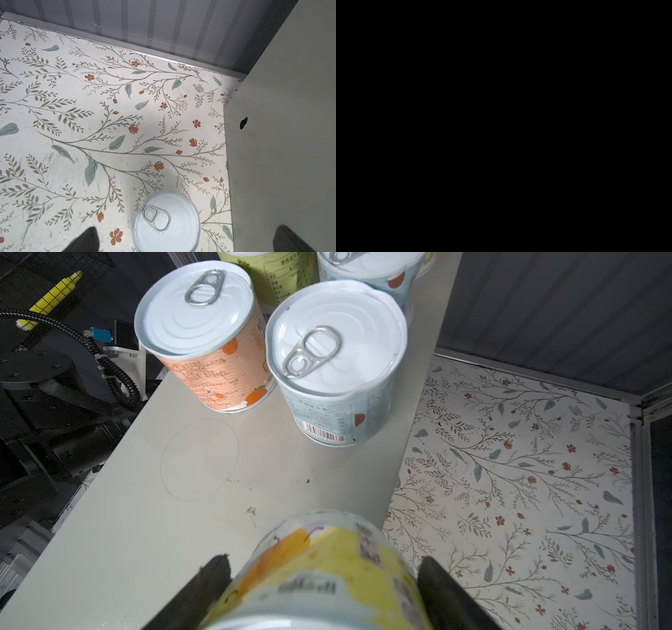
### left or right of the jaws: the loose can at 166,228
left

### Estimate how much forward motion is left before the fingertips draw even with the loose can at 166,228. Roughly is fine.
~7 centimeters

